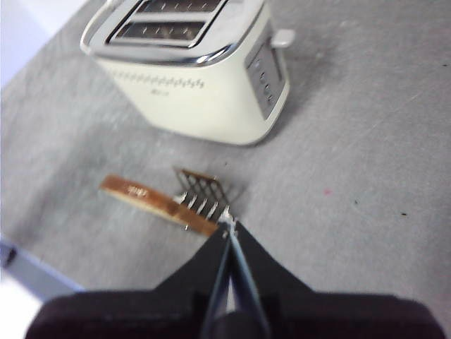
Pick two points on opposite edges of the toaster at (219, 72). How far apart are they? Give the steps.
Real size ≈ 26.0 cm
Edge pixels: (105, 72), (287, 72)
Size in the image = 287 - 105 = 182 px
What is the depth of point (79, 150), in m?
0.618
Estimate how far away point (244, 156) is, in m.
0.484
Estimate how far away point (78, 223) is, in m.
0.519
